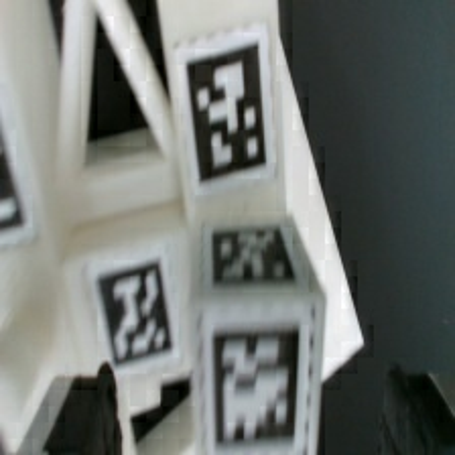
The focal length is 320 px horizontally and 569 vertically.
Input: Scanning this photo from top to bottom, which of the white tagged block at column 258, row 328 or the black-and-white marker tag at column 224, row 78 do you reach last?
a. the white tagged block
b. the black-and-white marker tag
Output: a
Input: Treating the image as a 2D array with row 0 at the bottom, is the white tagged block at column 258, row 328 in a higher-numbered row than the black-and-white marker tag at column 224, row 78?
a. yes
b. no
Output: b
